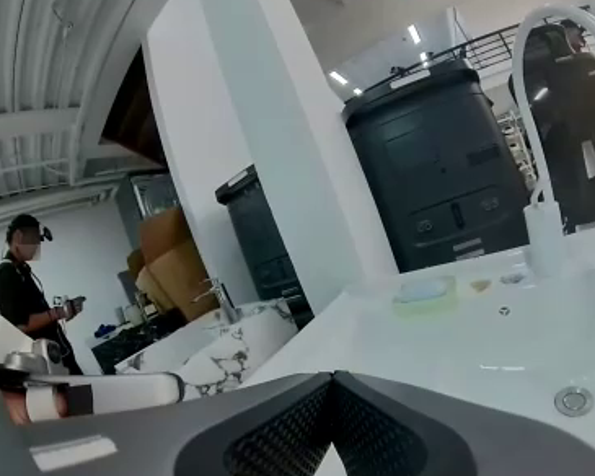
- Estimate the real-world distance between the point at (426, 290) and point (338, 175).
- 353 mm.
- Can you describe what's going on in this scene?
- A tilted view looks past the dark tips of a gripper toward a glossy white sink with a tall curved faucet. Big black cases stand behind it, and another sink with marble-like veining is off to the left. Further back, a person in dark clothes and headgear stands holding something in their hands.
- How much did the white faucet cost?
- Can't tell from the photo.
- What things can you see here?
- I can see a white sink with a faucet, a marble-patterned sink, large black cases, brown cardboard, a soap-like item on a greenish holder, ceiling lights, a person in dark clothes and a dark gripper.
